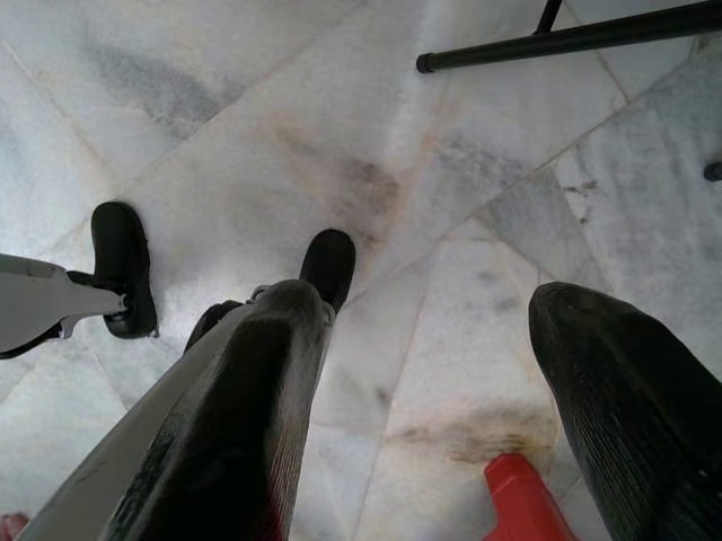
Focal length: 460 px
is point 446,523 more distant from the lens than point 547,507
(Y/N)
Y
Report the depth value at point 694,308.
~26.3 inches
What depth would a depth sensor at the camera report for point 94,351?
~26.6 inches
For this image, determine the depth of point 641,121.
~24.6 inches
Estimate how far from the lens point 32,81 is.
~24.4 inches
Point 94,351 and point 446,523: distance?
~23.9 inches
Kindly provide the distance between point 32,81 and point 694,308.
~39.3 inches
